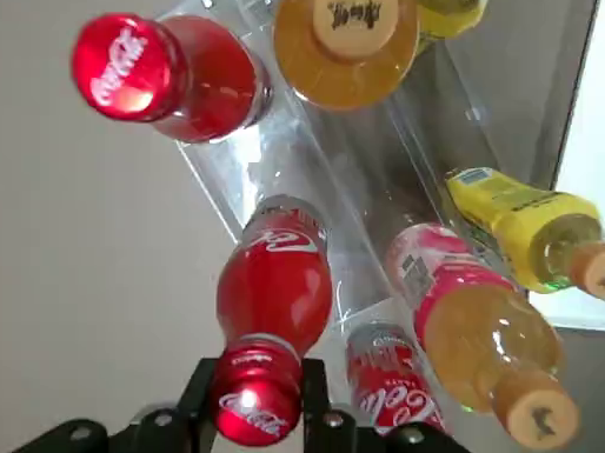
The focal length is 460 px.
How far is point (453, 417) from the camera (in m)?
0.525
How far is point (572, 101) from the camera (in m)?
0.427
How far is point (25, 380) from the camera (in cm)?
54.2
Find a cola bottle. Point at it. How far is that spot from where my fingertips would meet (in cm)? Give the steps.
Where the fingertips would meet: at (262, 383), depth ≈ 15.6 cm
Cola bottle: at (276, 280), depth ≈ 18.1 cm
Forward = object depth - fingertip depth = 18.1 - 15.6 = 2.5 cm
Right of the fingertips ≈ 0.4 cm
Down from the fingertips ≈ -3.3 cm
Distance = √(forward² + right² + down²) = √(2.5² + 0.4² + (-3.3)²) = 4.2 cm
